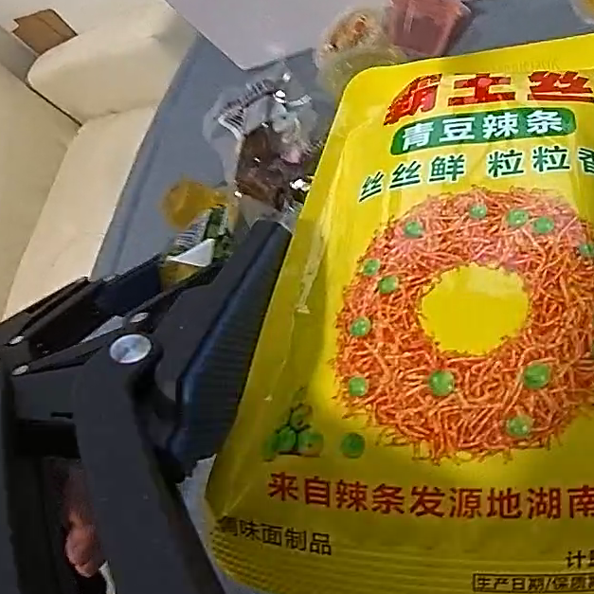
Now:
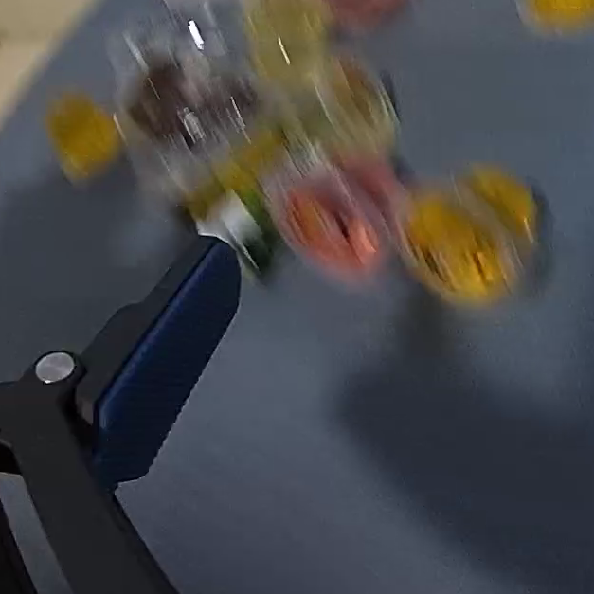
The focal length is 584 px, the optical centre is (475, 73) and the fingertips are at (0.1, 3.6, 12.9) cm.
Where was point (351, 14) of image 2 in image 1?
[422, 52]
